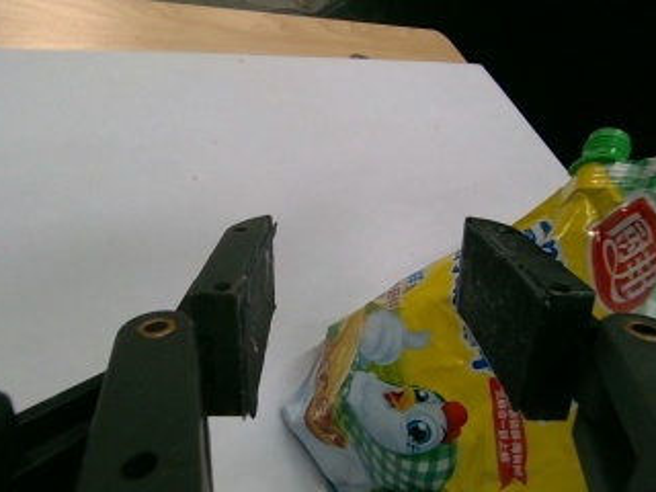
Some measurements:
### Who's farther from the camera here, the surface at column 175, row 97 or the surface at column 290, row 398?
The surface at column 175, row 97

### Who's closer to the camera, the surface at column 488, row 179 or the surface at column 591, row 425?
The surface at column 591, row 425

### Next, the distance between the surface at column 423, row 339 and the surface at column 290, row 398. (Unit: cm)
Roughly 9.6 cm

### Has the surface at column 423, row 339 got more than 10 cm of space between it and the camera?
Yes

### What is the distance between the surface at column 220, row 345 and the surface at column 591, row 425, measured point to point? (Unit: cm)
Roughly 6.1 cm

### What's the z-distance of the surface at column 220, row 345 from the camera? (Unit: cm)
Roughly 7.6 cm

